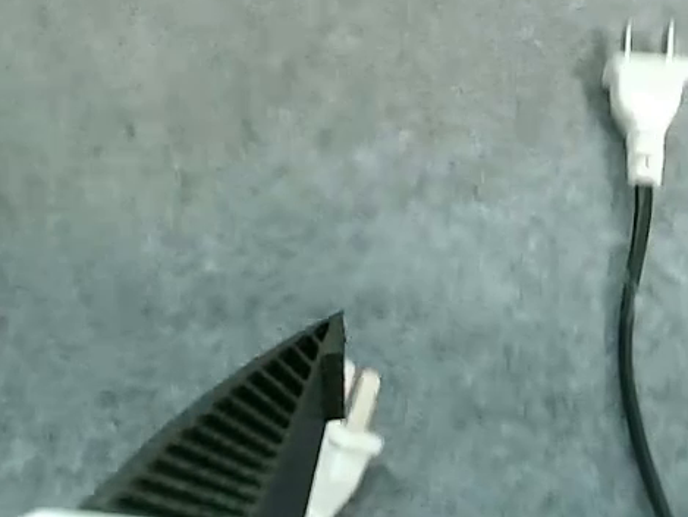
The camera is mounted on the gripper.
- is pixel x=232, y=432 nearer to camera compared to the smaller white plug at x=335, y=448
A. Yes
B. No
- A
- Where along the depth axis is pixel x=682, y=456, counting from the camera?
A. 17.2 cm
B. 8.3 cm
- A
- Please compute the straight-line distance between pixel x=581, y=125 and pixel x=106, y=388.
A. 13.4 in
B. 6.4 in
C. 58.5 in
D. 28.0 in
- B
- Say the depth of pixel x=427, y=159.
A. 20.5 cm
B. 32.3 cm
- A
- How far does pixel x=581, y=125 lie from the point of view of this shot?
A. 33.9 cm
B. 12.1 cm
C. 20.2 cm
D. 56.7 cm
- C
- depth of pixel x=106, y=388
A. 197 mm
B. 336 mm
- A
